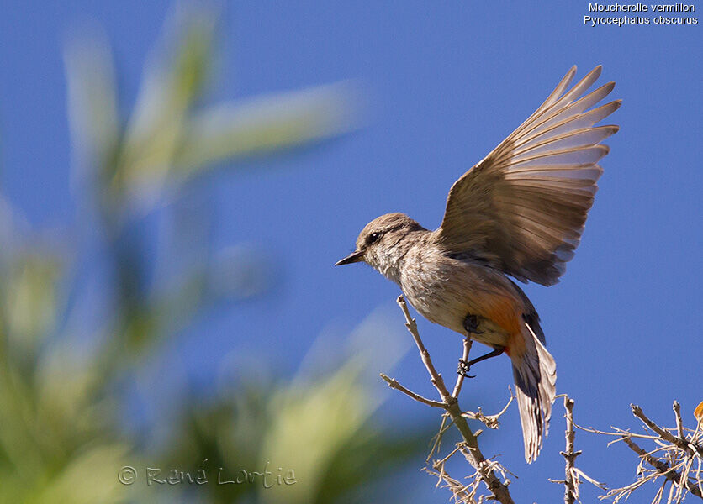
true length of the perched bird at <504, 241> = 13.5 cm
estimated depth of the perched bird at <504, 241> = 53.5 cm
